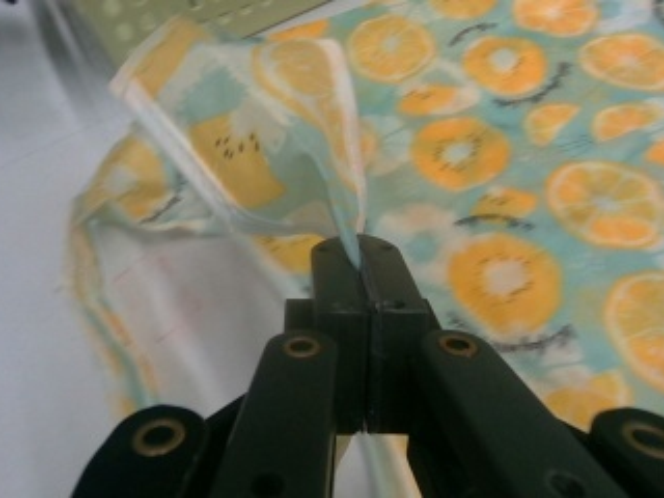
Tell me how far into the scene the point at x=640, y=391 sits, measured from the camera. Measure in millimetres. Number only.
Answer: 166
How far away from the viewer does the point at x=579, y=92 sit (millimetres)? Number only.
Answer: 241
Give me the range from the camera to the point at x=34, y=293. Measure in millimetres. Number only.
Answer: 211
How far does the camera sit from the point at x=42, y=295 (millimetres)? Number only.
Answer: 211
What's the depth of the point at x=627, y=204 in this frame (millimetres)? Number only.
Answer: 206
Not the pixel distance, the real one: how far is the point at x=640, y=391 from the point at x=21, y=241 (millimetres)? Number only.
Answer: 286
